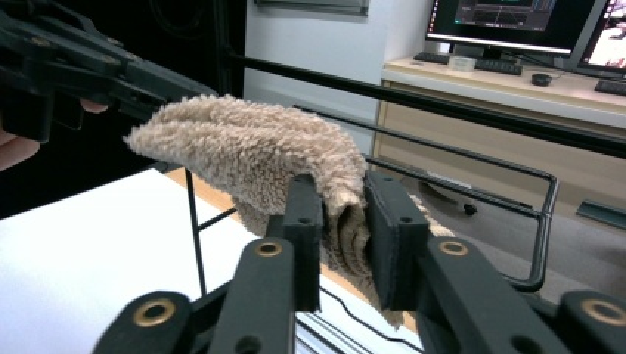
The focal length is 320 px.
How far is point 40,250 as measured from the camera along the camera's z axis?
46.1 centimetres

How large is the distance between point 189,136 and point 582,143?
3.111 feet

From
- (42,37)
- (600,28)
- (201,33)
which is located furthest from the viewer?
(201,33)

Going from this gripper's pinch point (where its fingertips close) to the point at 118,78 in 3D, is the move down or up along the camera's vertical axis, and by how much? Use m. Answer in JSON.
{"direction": "up", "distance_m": 0.052}

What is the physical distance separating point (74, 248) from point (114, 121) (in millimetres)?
1230

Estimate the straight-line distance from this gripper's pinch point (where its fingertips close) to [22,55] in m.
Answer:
0.130

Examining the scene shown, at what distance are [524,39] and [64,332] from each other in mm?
1713

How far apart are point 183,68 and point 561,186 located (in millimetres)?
1634

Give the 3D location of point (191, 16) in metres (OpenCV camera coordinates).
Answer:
(-0.546, -0.730, 1.442)

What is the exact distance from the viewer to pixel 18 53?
12.1 centimetres

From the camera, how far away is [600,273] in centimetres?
134.9

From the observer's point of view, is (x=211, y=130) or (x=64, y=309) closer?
(x=211, y=130)

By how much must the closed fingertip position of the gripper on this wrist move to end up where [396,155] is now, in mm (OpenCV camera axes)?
(385, -112, 1380)

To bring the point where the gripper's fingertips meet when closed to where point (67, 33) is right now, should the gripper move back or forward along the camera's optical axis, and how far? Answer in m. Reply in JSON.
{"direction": "forward", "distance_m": 0.041}

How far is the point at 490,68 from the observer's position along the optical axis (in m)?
1.310

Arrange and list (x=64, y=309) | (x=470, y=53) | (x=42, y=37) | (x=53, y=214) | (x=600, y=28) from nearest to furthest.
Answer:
(x=42, y=37), (x=64, y=309), (x=53, y=214), (x=600, y=28), (x=470, y=53)

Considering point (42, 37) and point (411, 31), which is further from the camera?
point (411, 31)

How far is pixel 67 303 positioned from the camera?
1.270 ft

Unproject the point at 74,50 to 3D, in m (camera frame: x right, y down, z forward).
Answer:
(-0.098, -0.052, 0.131)

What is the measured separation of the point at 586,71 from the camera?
1.237 metres

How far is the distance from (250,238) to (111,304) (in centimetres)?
20.1

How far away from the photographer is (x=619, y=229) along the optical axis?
1059mm

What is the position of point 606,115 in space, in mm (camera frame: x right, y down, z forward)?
(876, -185, 947)

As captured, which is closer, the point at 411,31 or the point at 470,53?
the point at 411,31

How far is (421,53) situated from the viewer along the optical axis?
1474 millimetres

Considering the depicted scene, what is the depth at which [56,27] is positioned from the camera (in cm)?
15.2

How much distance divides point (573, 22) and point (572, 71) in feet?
0.629
